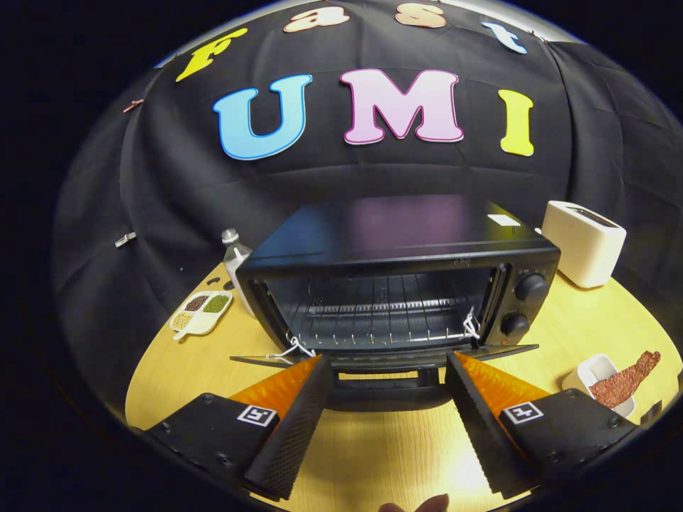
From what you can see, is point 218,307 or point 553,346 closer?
point 553,346

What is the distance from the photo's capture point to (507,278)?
184mm

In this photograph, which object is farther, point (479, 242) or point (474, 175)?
point (474, 175)

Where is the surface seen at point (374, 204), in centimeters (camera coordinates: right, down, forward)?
(4.9, -9.2, 35.3)

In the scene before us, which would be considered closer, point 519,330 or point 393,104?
point 519,330

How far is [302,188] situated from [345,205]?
1.178 ft

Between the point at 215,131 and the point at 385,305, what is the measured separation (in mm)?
771

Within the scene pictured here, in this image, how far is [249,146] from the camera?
1.974 ft

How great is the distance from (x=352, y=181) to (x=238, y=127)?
16.87 inches

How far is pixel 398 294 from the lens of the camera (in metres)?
0.370

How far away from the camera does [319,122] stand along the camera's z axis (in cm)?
56.7

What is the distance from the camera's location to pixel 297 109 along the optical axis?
0.544 meters

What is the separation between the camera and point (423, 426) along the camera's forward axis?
18.3cm

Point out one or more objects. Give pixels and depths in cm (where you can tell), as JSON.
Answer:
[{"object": "clear bottle", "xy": [235, 259]}, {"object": "handle", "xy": [388, 386]}, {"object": "small white dish", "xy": [595, 375]}, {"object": "black toaster oven", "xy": [395, 284]}, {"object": "wooden table", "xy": [196, 362]}, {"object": "cream pop-up toaster", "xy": [583, 242], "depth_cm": 27.4}]

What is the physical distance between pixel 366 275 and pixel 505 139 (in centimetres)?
74.7

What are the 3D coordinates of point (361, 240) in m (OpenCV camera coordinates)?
(0.020, -0.018, 0.239)

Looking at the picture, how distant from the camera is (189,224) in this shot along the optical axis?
69.5 centimetres

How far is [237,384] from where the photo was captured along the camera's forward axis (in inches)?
11.26
